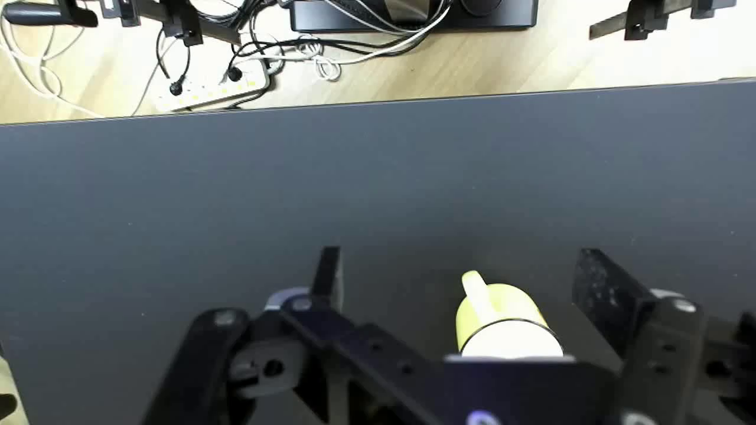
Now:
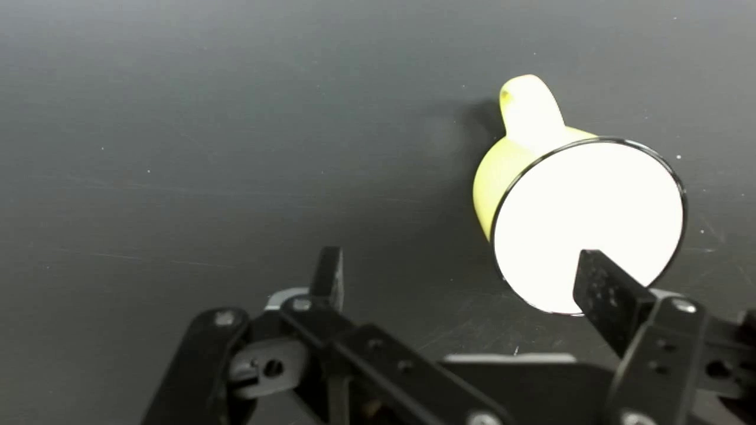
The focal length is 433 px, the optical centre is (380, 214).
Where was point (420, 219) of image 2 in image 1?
[425, 337]
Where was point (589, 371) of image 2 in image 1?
on the gripper
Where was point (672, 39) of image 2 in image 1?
[567, 231]
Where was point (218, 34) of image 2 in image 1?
[299, 242]
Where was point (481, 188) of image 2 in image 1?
[458, 325]
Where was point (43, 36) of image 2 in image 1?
[202, 248]
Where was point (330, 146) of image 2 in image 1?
[367, 298]
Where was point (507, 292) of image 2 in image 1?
hidden
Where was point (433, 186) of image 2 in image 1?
[432, 317]
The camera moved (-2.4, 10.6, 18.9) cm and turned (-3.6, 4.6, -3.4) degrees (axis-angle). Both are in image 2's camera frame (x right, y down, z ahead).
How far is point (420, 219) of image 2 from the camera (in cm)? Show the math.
Match in image 1: (425, 337)
Lens distortion: small
Corrected for the turn = (425, 337) rotated by (3.6, -4.6, 3.4) degrees = (383, 309)
Disparity in y = 309 - 219 = 90 px
Pixels from centre = 309 - 214 = 95 px
Depth = (focal length * move down - pixels from centre * move ahead) / disparity = (433 * 10.6 - 95 * 18.9) / 90 = (4589.8 - 1795.5) / 90 = 2794.3 / 90 = 31.0 cm
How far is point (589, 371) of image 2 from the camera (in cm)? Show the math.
Match in image 1: it moves with the camera, so can't triangulate
Depth by eye: about 9.3 cm
